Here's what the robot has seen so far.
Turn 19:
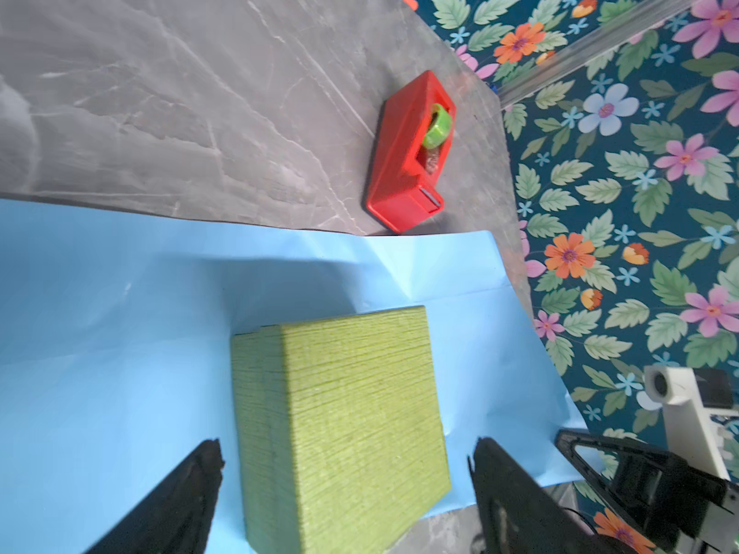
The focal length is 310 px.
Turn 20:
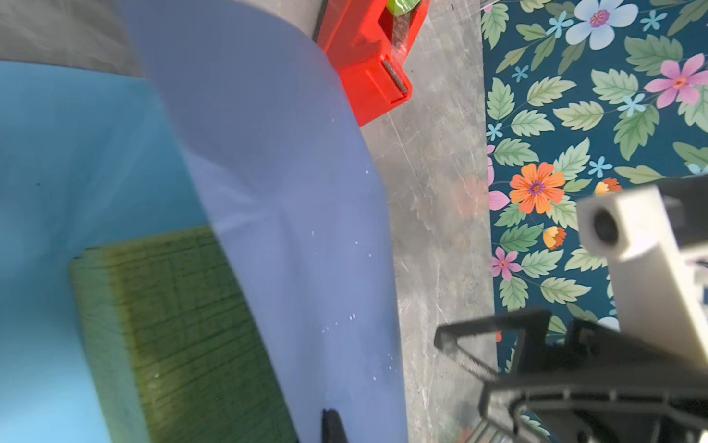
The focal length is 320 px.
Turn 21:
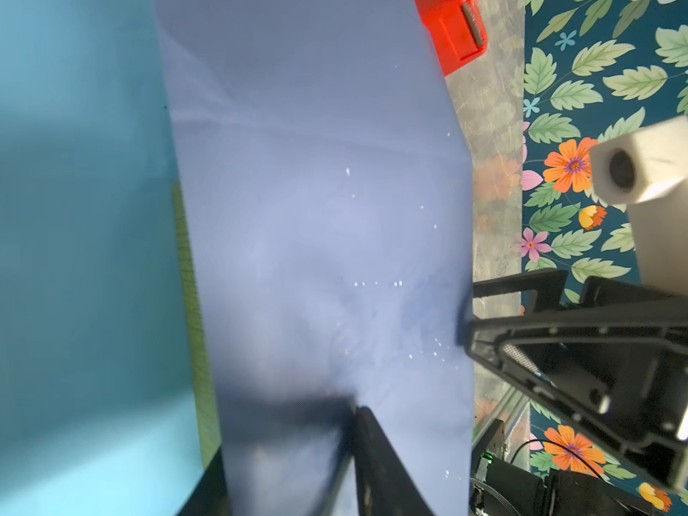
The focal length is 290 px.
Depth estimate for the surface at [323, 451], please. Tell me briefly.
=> Around 8.1 cm.
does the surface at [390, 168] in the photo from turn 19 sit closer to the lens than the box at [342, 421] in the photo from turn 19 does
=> no
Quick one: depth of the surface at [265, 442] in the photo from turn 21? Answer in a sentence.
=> The surface at [265, 442] in the photo from turn 21 sits about 6.8 cm away.
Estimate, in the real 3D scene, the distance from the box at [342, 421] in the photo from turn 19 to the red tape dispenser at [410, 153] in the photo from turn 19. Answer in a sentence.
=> That's roughly 24.4 cm.
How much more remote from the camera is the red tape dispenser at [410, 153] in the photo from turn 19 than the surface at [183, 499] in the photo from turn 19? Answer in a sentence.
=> It's 24.2 cm farther away.
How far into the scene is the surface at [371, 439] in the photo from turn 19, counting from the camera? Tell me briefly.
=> Looks like 18.8 cm.
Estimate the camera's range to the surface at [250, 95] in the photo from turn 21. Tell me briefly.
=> Looks like 5.9 cm.
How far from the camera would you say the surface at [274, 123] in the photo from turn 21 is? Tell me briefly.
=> Close to 6.3 cm.
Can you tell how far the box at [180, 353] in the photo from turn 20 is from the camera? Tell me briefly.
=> 9.1 cm, roughly.
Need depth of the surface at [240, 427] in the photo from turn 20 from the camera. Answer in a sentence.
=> It's 10.4 cm away.
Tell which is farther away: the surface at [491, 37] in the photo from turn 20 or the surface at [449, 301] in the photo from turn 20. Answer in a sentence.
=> It's the surface at [491, 37] in the photo from turn 20.
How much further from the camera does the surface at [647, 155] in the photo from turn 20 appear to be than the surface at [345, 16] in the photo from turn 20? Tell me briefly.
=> By about 31.0 cm.
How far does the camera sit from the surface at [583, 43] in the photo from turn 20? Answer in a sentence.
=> I'd say 61.7 cm.
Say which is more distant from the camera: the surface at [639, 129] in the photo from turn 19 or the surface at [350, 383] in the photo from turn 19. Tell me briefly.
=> Farther: the surface at [639, 129] in the photo from turn 19
